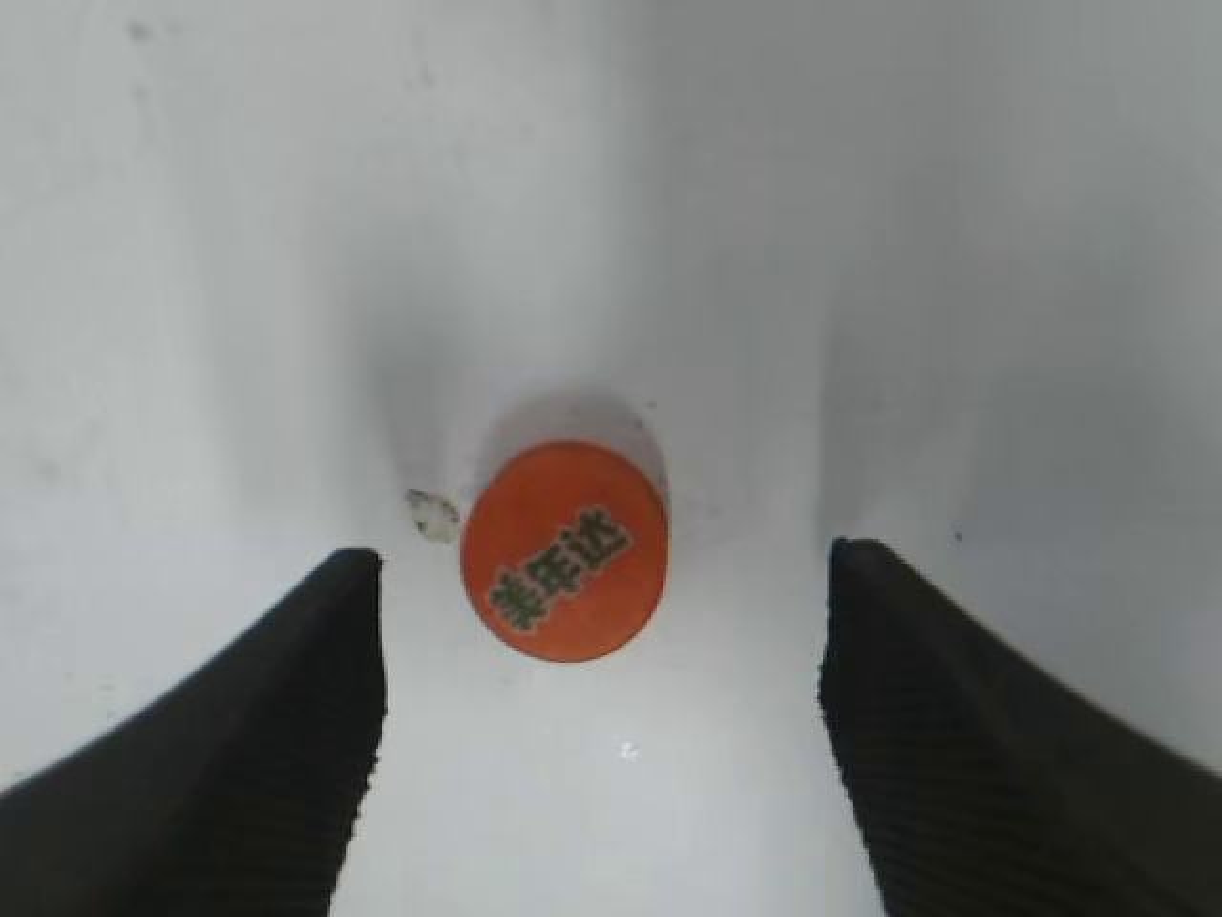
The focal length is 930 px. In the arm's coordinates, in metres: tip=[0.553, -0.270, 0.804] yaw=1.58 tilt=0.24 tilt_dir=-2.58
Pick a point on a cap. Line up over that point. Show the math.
Cap: at (568, 551)
Going straight down, the gripper lands at: (611, 601)
Error right in the picture: about -0.006 m
Error up in the picture: about 0.007 m
Picture right, in the arm's axes = (cos(yaw), sin(yaw)) = (cos(1.58), sin(1.58)) = (-0.009, 1.000)
Picture up, in the arm's axes = (-sin(yaw), cos(yaw)) = (-1.000, -0.009)
Move = error right * picture right + error up * picture up = -0.006 * (-0.009, 1.000) + 0.007 * (-1.000, -0.009) = (-0.007, -0.006) m
Goal = tip + move = (0.553, -0.270) + (-0.007, -0.006) = (0.546, -0.276) m
Length of the move = sqrt((-0.007)^2 + (-0.006)^2) = 0.009 m
Already lined up (within 0.02 m)? 0.009 < 0.02, so yes
